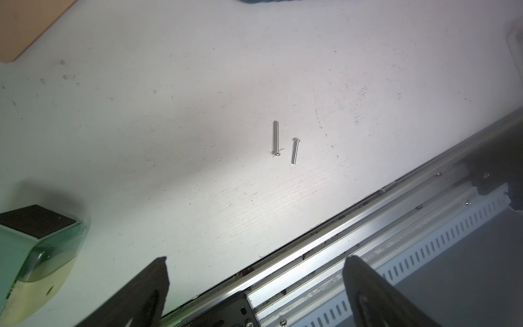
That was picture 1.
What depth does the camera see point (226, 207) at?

242 mm.

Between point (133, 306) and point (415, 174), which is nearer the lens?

Point (133, 306).

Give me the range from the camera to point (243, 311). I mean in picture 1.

246 mm.

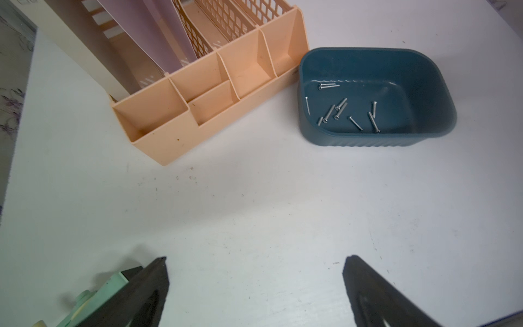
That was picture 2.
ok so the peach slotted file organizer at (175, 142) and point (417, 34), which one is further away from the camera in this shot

Point (417, 34).

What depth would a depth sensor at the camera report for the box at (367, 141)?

298 mm.

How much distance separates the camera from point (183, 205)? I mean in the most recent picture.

294 mm.

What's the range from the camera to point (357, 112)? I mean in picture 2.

357 mm.

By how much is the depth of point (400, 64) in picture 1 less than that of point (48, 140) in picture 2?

45 mm.

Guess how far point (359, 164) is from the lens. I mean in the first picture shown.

275 mm.

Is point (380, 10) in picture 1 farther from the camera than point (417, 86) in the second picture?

No.

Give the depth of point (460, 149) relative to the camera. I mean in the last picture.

342 mm.

